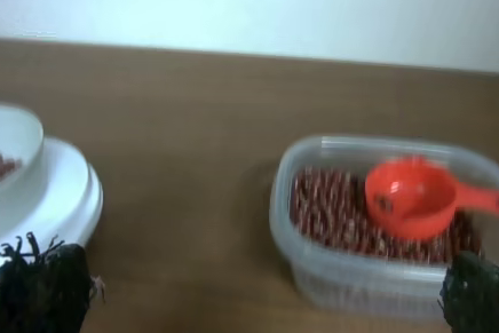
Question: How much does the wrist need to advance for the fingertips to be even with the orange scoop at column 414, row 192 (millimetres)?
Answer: About 147 mm along the axis.

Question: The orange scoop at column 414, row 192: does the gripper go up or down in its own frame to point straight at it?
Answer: Move down.

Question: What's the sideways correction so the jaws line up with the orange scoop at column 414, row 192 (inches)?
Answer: It comes to 3.9 in right.

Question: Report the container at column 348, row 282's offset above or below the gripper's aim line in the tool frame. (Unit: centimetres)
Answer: Shift 8.2 cm down.

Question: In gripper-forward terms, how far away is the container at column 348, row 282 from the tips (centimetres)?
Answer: 7.2 cm in the pointing direction.

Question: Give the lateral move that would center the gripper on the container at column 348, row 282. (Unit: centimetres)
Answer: About 3.9 cm right, I think.

